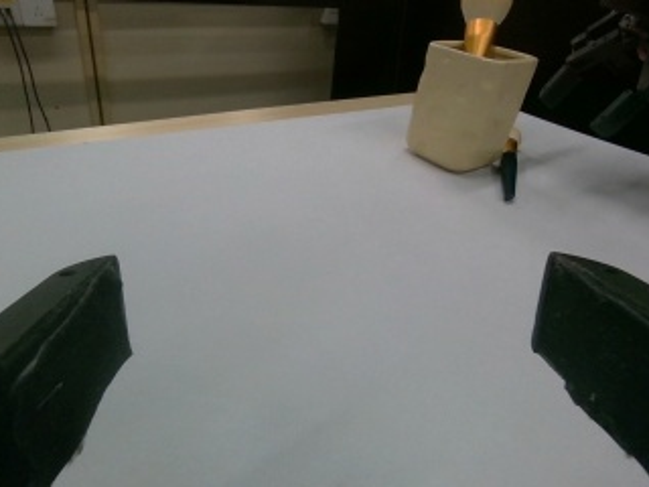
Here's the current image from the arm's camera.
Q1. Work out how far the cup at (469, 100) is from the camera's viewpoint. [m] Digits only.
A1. 0.410

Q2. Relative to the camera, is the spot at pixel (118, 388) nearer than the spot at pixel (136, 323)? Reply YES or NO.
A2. YES

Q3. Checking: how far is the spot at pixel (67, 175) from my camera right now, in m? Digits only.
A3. 0.339

